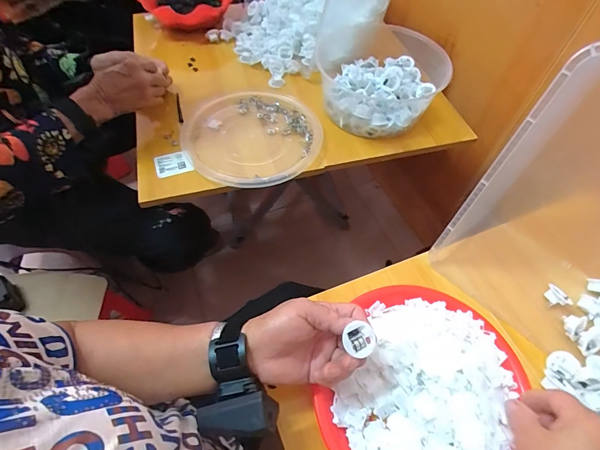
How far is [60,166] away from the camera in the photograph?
0.500 metres

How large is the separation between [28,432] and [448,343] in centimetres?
37.4

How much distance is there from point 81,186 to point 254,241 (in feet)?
1.780

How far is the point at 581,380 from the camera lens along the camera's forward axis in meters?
0.380

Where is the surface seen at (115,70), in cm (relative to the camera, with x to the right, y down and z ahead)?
(-27.9, -23.4, 51.8)

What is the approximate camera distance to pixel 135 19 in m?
0.826

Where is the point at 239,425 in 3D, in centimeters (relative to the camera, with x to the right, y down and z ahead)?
(-5.2, 17.2, 29.4)

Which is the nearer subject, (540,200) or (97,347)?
(97,347)

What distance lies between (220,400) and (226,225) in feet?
2.557

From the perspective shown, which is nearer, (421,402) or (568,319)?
(421,402)

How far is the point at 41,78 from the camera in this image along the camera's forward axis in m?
0.671

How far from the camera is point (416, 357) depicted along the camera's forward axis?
0.374 metres

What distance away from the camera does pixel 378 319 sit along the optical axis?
16.41 inches

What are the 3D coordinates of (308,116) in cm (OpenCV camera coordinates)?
(1.6, -19.6, 62.1)

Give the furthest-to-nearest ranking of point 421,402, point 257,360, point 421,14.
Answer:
point 421,14 → point 421,402 → point 257,360

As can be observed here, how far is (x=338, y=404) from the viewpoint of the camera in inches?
14.24

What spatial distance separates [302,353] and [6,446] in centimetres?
22.2

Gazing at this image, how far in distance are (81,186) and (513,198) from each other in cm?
64.5

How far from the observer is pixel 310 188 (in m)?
1.081

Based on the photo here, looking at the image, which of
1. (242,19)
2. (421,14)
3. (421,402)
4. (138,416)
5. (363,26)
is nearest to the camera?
(138,416)

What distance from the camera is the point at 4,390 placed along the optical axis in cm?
20.4

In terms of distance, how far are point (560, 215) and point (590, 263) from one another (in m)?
0.076
